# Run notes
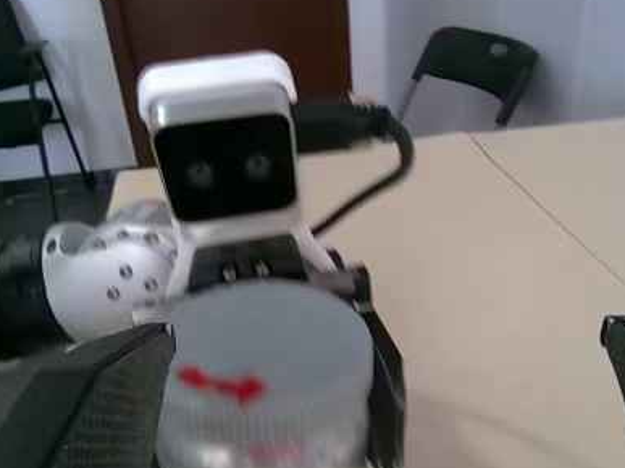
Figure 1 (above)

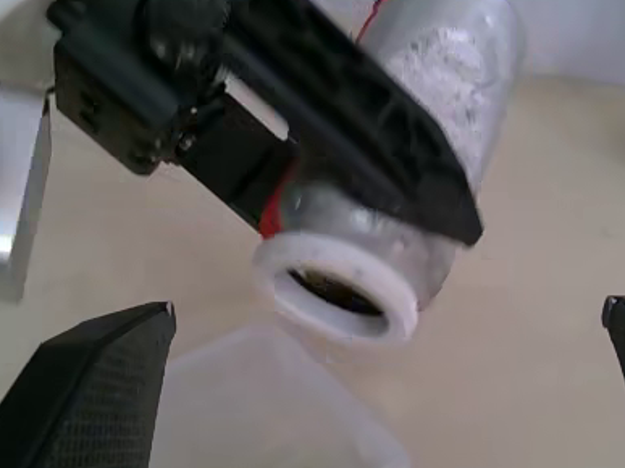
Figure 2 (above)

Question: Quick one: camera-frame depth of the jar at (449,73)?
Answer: 16.7 cm

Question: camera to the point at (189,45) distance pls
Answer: 13.1 cm

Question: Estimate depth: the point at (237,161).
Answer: 18.3 cm

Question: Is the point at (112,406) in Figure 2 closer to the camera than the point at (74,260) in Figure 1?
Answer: yes

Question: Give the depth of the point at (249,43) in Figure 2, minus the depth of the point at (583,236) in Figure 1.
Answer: -38.1 cm

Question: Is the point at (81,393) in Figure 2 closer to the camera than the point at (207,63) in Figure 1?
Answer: yes

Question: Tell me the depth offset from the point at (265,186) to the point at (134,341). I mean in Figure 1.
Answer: -11.5 cm

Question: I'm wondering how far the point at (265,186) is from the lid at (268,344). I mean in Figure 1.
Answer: 8.0 cm

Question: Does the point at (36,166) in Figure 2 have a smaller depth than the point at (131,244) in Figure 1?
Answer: yes

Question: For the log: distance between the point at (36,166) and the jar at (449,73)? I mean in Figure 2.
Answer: 10.2 cm

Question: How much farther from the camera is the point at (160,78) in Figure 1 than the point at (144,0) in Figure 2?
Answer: 5.8 cm

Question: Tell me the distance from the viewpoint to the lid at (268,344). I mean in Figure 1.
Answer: 13.5 cm

